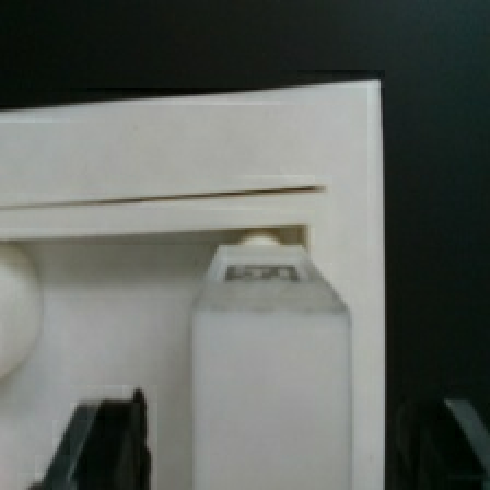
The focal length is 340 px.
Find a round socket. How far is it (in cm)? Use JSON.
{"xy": [259, 237], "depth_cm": 12.9}
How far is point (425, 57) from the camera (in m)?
0.15
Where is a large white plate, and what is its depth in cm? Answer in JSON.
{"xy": [197, 143], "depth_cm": 12.4}
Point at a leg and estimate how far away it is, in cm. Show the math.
Pixel: (274, 362)
Edge pixels: (193, 365), (348, 365)
Apparent size = 348 - 193 = 155 px
True size ≈ 2.9 cm
Distance = focal length × true size / apparent size = 340 × 2.9 / 155 = 6.4 cm
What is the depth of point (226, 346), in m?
0.07
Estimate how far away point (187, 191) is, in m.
0.12
